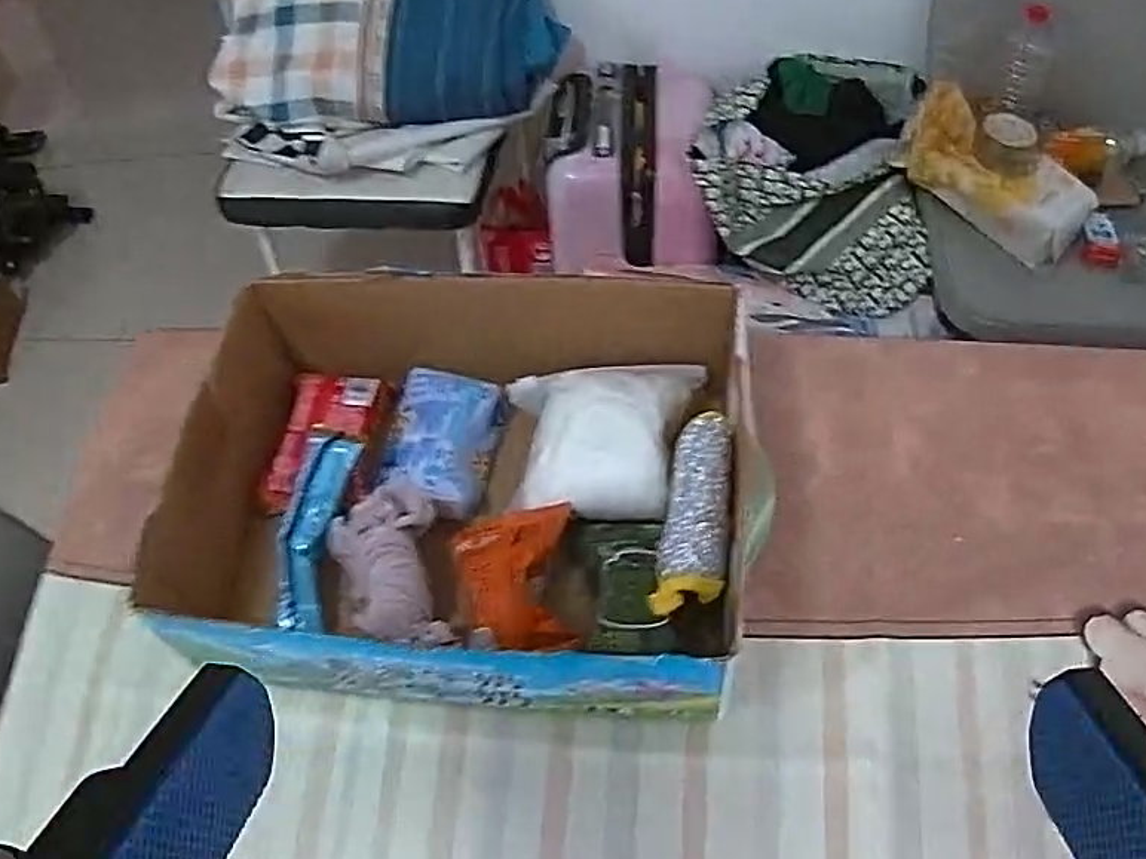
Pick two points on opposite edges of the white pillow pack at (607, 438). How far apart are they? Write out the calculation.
True span ≈ 9.9 cm
Edges: (607, 367), (607, 521)
Apparent span = 521 − 367 = 154 px
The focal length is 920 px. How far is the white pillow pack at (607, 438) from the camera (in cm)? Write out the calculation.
Depth = focal length × true span / apparent span = 920 × 9.9 / 154 = 59.1 cm
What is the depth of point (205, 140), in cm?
202.0
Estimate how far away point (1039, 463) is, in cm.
61.6
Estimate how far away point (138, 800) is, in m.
0.078
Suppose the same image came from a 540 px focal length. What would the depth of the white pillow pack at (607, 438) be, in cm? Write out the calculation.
Depth = focal length × true span / apparent span = 540 × 9.9 / 154 = 34.7 cm
